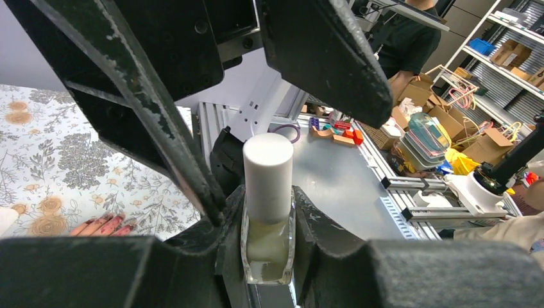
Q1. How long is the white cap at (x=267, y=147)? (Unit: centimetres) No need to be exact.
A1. about 3 cm

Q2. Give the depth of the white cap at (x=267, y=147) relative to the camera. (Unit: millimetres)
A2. about 87 mm

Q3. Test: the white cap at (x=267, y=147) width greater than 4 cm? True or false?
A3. false

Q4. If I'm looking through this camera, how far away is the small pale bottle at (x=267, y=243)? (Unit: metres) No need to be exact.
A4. about 0.10 m

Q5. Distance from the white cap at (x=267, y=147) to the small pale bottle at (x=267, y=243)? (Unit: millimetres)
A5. about 35 mm

